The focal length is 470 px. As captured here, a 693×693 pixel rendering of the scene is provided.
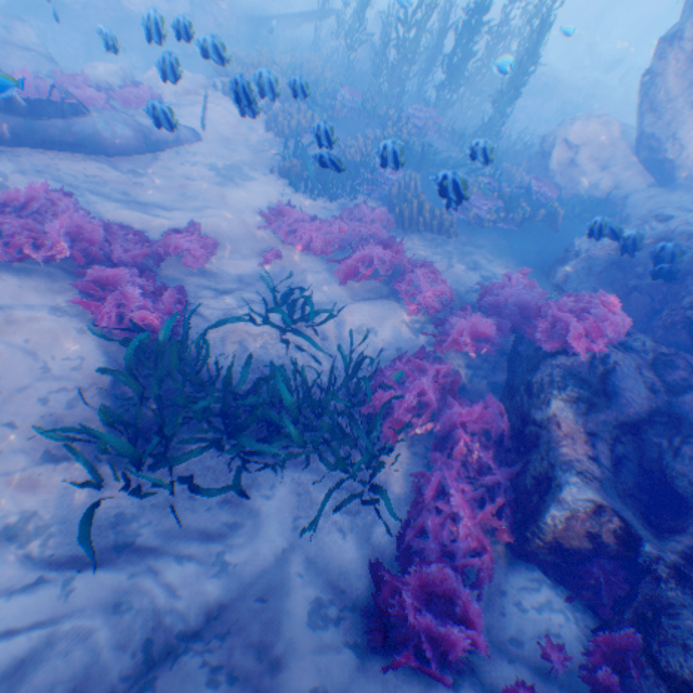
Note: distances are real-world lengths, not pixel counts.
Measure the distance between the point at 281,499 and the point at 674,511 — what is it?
190 inches

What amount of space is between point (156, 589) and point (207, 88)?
14570mm

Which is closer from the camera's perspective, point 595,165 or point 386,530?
point 386,530

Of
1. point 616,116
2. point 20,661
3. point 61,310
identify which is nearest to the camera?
point 20,661

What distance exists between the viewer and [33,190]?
7376mm

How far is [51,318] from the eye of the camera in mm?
6662

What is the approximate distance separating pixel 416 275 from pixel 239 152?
699 centimetres

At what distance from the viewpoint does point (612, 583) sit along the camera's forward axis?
5.64 meters

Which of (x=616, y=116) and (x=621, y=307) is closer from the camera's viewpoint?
(x=621, y=307)

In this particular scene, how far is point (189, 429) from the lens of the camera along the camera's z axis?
20.5 ft

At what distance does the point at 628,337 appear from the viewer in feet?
23.6

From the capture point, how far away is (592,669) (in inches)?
189

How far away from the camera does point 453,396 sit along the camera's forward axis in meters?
7.24

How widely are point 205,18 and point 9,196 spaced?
18555 mm

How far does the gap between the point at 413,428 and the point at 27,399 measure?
4.96 m

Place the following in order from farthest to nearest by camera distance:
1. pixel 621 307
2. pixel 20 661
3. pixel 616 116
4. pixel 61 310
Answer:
pixel 616 116, pixel 621 307, pixel 61 310, pixel 20 661

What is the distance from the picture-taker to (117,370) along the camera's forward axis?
20.6 feet

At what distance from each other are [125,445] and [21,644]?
177 cm

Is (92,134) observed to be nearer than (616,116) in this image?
Yes

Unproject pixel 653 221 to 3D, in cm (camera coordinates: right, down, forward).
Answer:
(678, -278, 1013)

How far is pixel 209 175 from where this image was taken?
37.0 feet

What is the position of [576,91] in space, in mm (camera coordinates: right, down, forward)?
(14314, -15930, 27893)

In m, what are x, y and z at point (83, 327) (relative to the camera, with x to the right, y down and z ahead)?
(-3.71, -0.31, 6.78)
